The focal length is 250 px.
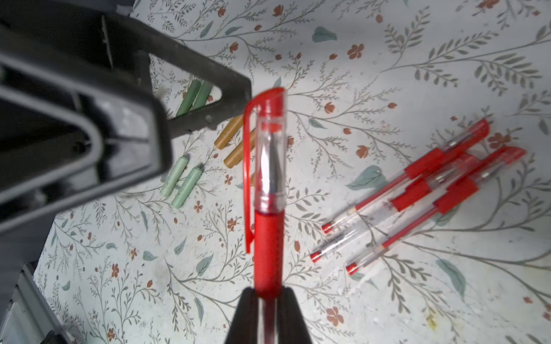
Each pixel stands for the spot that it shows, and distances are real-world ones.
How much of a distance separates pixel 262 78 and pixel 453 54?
0.19 m

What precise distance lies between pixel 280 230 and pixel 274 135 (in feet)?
0.10

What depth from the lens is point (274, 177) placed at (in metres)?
0.08

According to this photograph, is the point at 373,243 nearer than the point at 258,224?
No

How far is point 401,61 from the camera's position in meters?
0.23

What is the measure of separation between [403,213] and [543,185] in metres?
0.09

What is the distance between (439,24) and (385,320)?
24.0cm

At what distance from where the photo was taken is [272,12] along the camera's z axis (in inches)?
12.51

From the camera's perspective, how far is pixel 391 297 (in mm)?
201

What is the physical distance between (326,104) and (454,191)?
0.13 meters

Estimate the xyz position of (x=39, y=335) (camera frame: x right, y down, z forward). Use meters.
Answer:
(-0.405, 0.261, 0.429)

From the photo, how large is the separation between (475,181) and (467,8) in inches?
5.62

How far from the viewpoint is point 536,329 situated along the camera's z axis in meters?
0.16

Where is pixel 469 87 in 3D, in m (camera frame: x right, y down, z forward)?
(0.157, -0.064, 0.202)

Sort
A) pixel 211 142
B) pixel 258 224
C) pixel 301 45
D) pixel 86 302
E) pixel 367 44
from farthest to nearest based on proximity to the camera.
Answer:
pixel 86 302 > pixel 211 142 > pixel 301 45 > pixel 367 44 > pixel 258 224

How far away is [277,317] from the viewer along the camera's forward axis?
0.265 ft

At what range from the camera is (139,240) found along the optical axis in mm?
356

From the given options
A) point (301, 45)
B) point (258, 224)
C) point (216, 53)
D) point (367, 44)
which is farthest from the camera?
point (216, 53)

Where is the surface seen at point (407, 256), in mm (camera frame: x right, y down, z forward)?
(104, 62, 201)

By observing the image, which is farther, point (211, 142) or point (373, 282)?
point (211, 142)

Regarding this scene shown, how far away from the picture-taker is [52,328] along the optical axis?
0.41 metres

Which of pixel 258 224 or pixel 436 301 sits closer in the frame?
pixel 258 224

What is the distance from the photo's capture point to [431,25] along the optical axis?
22.4 cm
